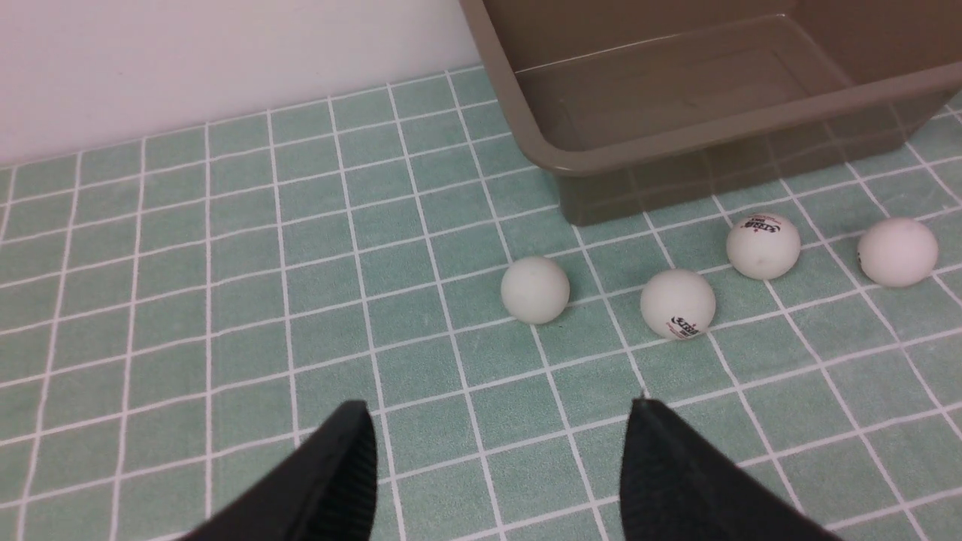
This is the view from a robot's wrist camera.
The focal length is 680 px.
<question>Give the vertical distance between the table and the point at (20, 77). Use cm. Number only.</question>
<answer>7.1</answer>
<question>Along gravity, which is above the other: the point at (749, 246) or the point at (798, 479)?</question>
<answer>point at (749, 246)</answer>
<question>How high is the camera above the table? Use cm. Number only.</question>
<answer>34.6</answer>
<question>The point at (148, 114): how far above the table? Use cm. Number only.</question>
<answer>1.8</answer>
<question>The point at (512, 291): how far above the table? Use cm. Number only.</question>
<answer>2.8</answer>
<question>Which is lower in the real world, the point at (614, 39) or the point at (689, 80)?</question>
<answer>point at (689, 80)</answer>
